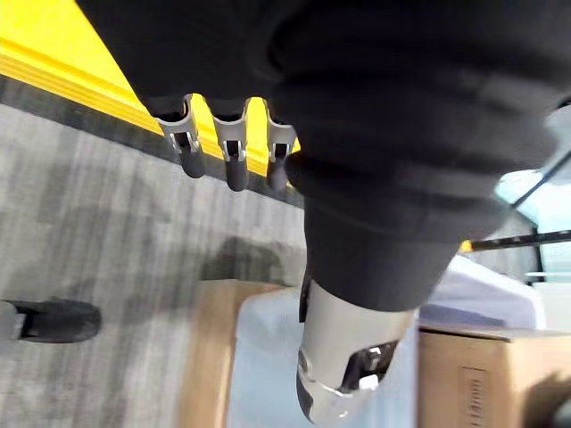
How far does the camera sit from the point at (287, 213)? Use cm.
75.0 centimetres.
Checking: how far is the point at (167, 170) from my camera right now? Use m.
0.588 metres.
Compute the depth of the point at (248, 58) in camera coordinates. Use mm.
66 millimetres.
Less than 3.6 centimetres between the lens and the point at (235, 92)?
No.
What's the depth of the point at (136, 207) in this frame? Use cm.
54.4 centimetres.
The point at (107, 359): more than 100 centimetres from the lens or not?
No.
